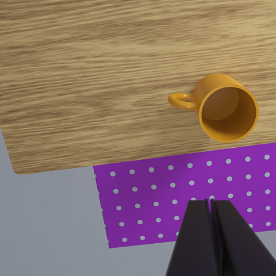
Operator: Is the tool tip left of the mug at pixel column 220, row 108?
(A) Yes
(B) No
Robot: (A)
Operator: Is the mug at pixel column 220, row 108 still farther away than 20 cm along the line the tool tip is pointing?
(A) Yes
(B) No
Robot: (A)
